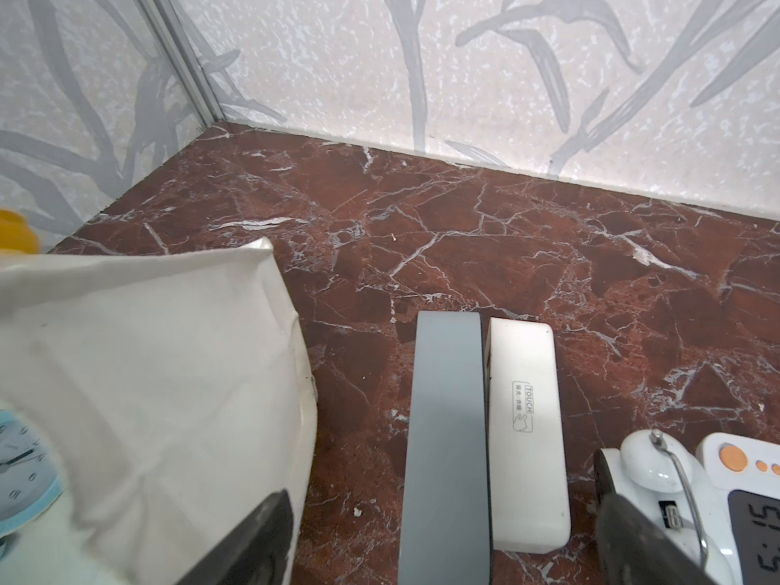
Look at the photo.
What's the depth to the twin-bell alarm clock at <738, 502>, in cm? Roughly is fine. 22cm
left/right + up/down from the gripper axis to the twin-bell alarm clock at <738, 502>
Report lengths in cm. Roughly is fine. right: 18cm; down: 12cm
